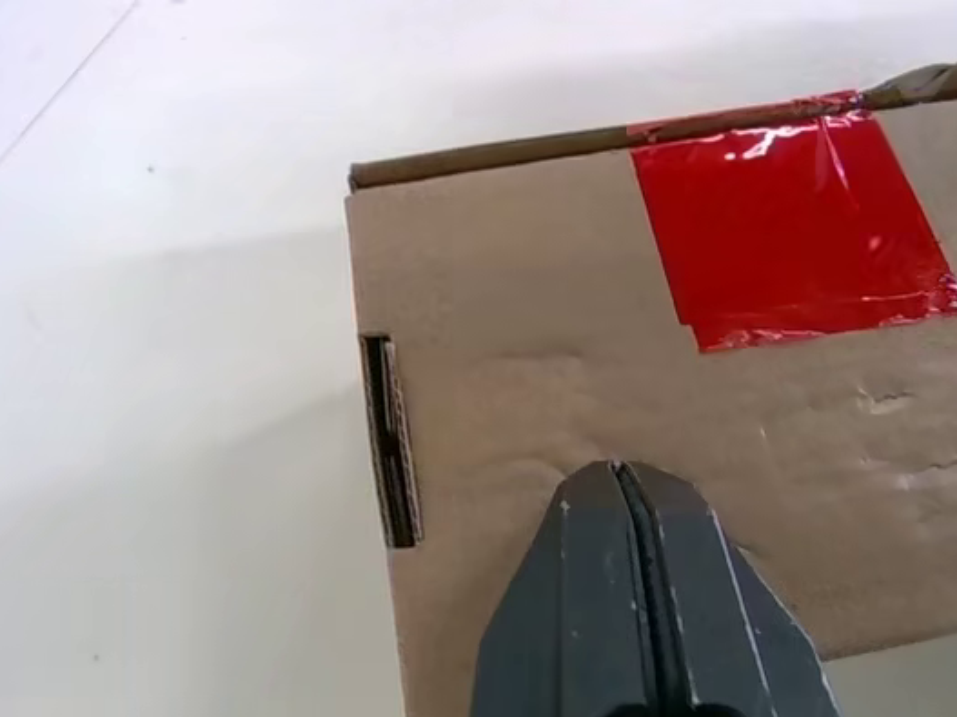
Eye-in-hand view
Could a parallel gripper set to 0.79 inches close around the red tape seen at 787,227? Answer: no
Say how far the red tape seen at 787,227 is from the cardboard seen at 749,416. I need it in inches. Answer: 1.4
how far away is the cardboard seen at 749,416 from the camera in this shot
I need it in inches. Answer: 4.2
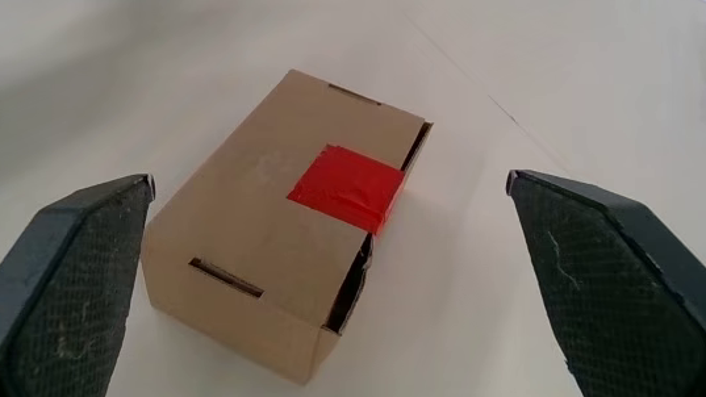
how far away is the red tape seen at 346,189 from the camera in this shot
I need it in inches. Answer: 9.7
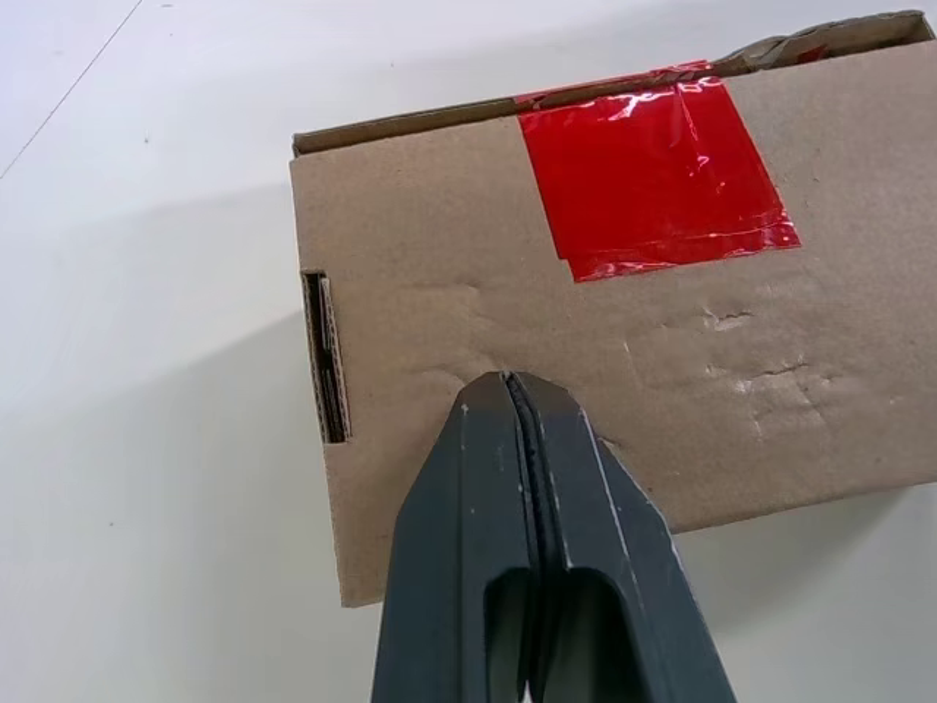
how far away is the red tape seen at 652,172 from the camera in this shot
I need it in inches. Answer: 4.5
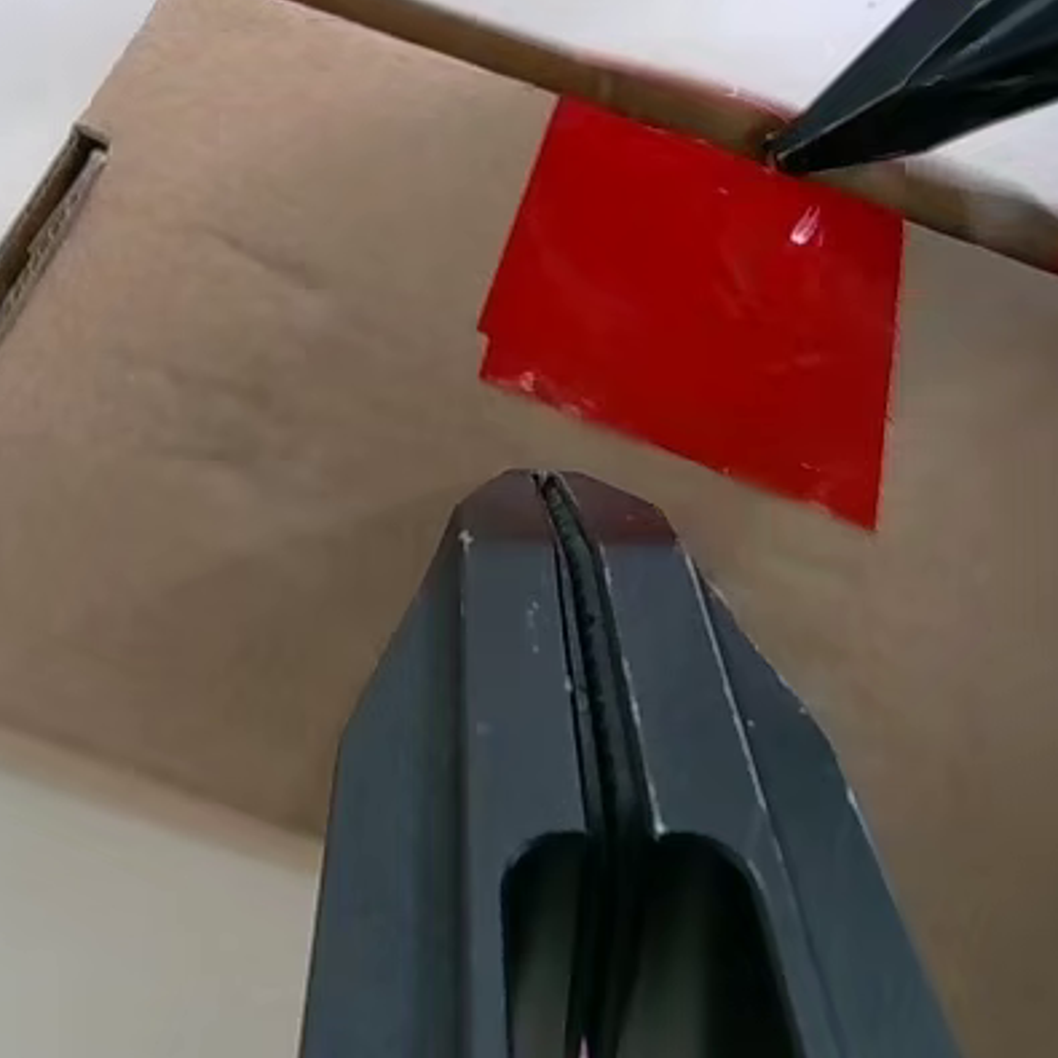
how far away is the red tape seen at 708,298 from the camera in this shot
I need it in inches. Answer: 4.5
